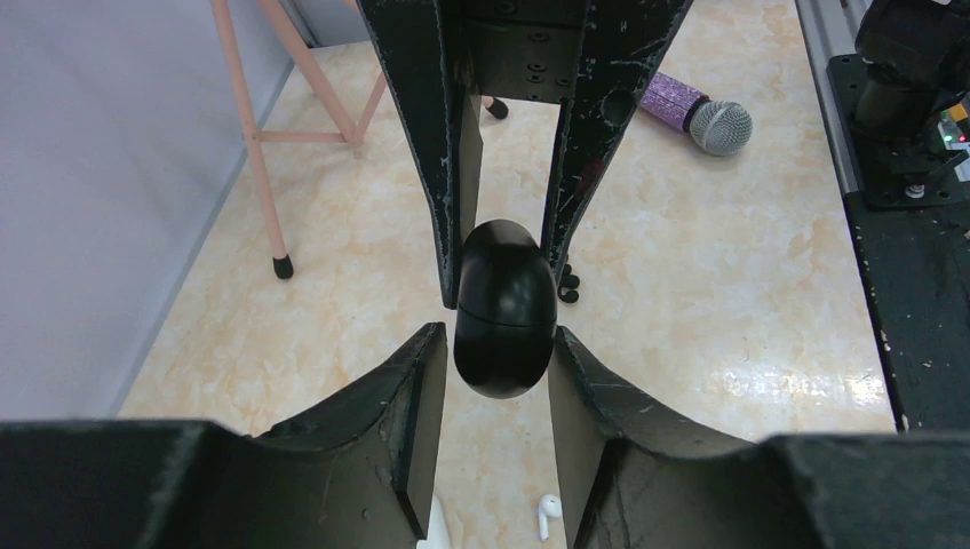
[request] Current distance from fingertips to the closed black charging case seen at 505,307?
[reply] about 39 millimetres
